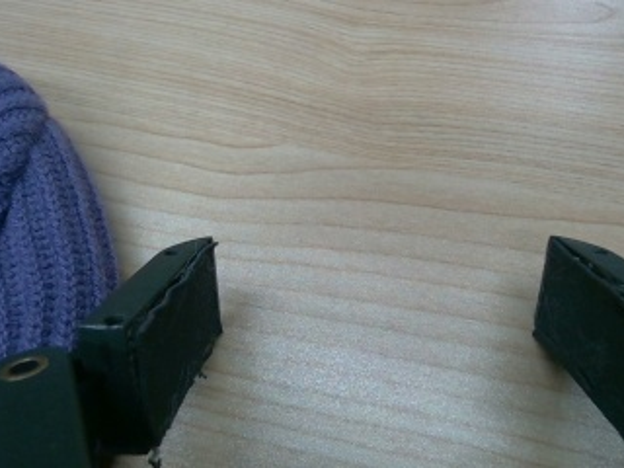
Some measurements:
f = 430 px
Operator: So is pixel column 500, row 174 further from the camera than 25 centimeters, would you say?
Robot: nope
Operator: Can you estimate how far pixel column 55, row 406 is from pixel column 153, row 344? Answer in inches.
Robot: approx. 0.6 inches
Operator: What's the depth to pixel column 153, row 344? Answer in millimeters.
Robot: approx. 65 millimeters
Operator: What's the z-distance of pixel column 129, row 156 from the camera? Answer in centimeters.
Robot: approx. 13.2 centimeters
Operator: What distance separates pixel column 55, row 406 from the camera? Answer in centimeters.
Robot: approx. 5.2 centimeters
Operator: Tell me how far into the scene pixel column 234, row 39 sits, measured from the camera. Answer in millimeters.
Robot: approx. 156 millimeters
